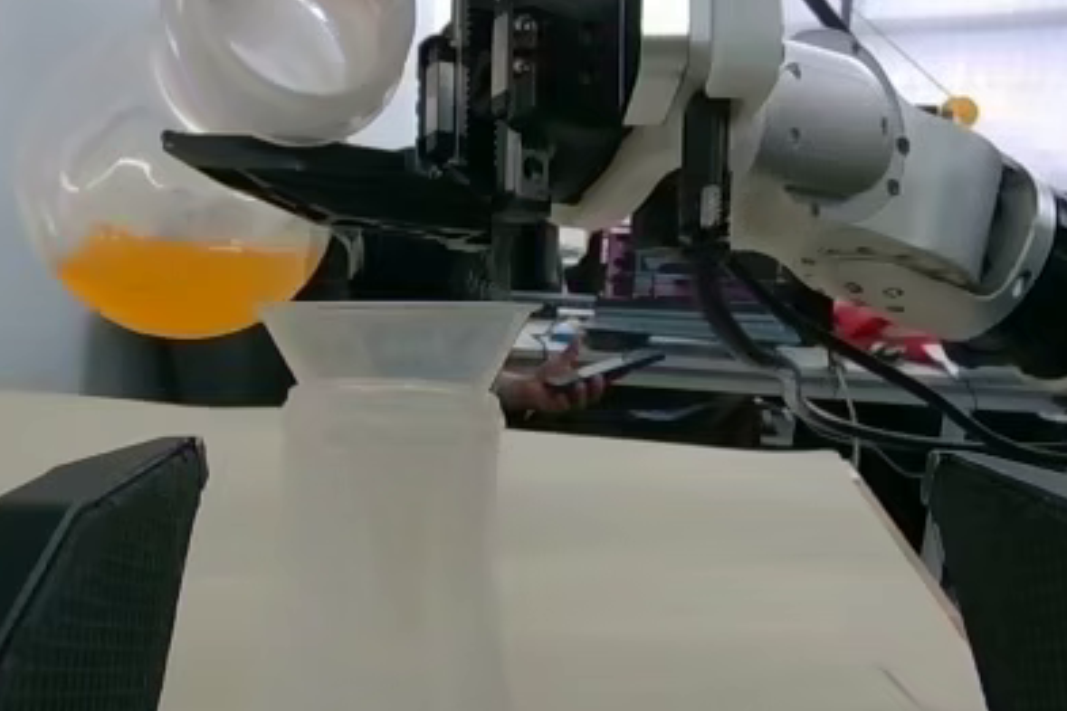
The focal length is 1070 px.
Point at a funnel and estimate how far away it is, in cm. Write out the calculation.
Pixel: (452, 343)
Opposite edges: (278, 344), (509, 344)
Size in the image = 509 - 278 = 231 px
Actual size ~ 4.2 cm
Distance from the camera = focal length * actual size / size in the image = 1070 * 4.2 / 231 = 19.5 cm
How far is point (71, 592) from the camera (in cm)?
7.0
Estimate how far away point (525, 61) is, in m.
0.232
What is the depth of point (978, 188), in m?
0.311
